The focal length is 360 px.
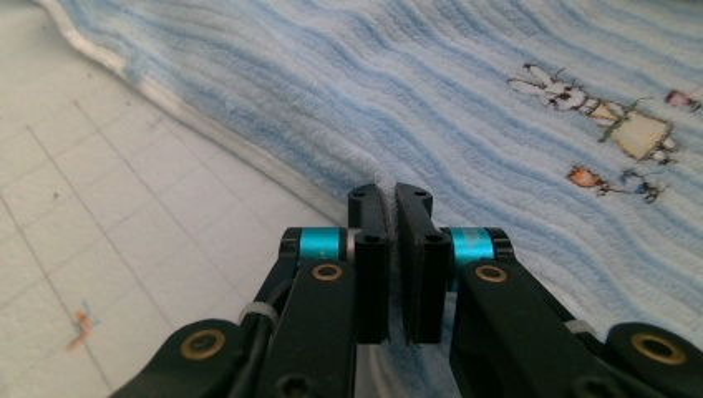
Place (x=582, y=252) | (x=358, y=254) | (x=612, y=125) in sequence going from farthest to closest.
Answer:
(x=612, y=125)
(x=582, y=252)
(x=358, y=254)

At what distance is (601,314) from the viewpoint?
9.8cm

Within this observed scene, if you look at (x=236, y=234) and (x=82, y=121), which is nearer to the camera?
(x=236, y=234)

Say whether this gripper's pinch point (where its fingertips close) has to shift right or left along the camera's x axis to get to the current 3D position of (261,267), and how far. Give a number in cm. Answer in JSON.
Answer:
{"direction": "left", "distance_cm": 3.8}

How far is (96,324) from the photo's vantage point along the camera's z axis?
10.5 centimetres

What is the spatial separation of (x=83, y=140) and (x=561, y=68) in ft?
0.661

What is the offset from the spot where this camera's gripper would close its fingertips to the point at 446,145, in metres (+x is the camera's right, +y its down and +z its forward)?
(0.026, -0.028, 0.021)

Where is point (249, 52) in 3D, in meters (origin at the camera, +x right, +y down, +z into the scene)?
(-0.044, -0.063, 0.154)

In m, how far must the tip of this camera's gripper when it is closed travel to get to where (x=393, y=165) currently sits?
0.026

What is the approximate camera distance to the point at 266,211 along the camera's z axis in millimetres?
123

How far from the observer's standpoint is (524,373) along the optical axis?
0.155 feet

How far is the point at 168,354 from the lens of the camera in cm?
5.3

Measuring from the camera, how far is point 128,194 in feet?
0.423

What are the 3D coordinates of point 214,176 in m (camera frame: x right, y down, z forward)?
(-0.050, -0.008, 0.131)

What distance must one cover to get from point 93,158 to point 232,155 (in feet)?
0.181

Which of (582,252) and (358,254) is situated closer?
(358,254)

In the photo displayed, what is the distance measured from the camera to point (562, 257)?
110 mm

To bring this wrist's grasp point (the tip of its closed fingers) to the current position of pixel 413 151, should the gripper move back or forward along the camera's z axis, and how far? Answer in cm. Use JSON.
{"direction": "forward", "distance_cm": 2.0}

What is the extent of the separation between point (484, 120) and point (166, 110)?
13.1cm

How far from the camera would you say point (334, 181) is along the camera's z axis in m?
0.111

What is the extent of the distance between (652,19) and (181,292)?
233 mm

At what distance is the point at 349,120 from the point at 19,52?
174 millimetres

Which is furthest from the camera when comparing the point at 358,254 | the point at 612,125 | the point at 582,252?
the point at 612,125

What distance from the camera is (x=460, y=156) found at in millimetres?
132

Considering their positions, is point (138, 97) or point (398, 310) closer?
point (398, 310)

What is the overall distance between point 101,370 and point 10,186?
3.36 inches

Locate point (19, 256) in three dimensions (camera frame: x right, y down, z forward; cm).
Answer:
(-11.0, 1.9, 11.8)
